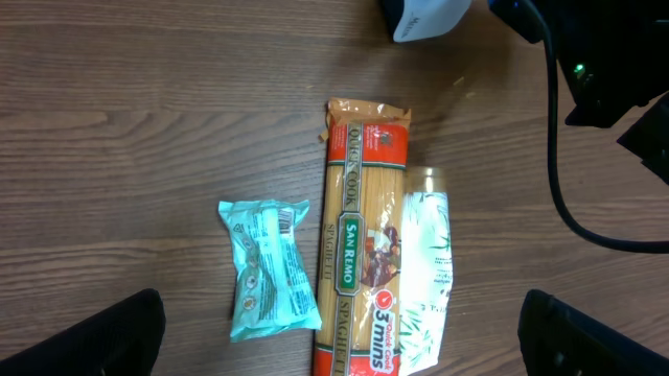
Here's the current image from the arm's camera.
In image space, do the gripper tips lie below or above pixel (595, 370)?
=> Above.
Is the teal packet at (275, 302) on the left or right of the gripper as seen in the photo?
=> left
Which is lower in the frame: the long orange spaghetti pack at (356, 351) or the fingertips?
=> The long orange spaghetti pack at (356, 351).
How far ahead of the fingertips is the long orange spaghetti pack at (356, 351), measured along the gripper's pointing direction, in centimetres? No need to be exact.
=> 14
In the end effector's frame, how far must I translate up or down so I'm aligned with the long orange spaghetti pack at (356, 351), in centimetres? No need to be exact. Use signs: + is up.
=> -20
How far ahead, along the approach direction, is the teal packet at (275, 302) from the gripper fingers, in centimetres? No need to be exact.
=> 16
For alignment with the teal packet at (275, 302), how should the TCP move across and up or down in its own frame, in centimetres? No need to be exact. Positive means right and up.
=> -5, -16
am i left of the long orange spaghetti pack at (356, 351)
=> Yes.
